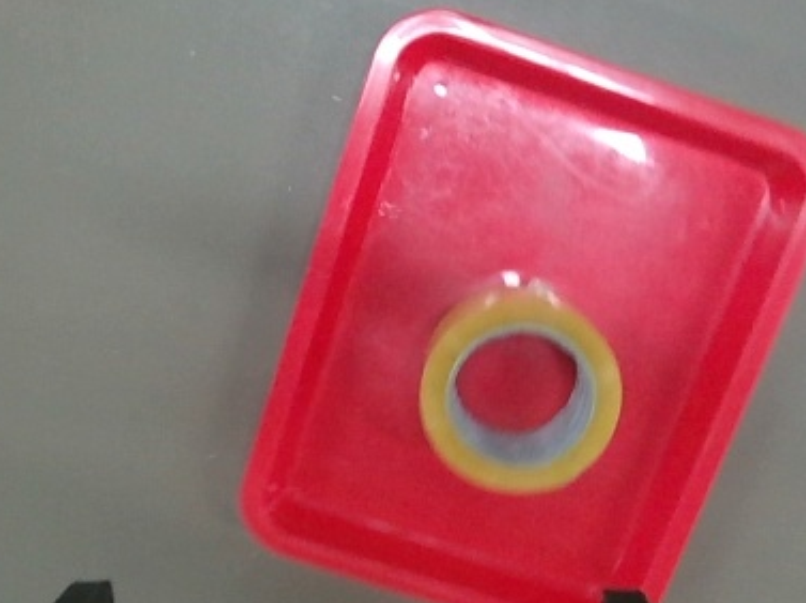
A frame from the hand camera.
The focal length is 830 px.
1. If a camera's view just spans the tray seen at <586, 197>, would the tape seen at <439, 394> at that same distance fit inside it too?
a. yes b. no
a
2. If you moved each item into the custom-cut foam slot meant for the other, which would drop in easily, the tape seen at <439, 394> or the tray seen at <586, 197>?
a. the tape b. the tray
a
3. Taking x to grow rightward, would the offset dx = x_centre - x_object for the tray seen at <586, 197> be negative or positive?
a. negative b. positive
a
